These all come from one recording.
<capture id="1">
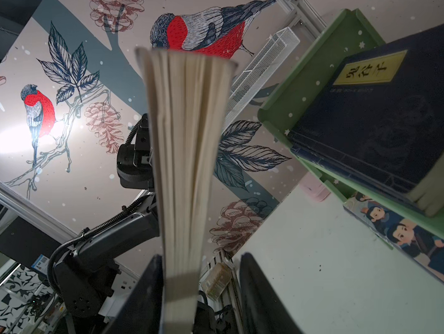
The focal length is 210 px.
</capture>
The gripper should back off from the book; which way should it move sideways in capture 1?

left

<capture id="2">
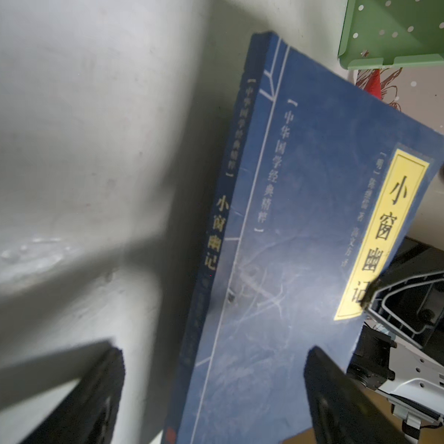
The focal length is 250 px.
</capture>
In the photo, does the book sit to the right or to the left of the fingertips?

right

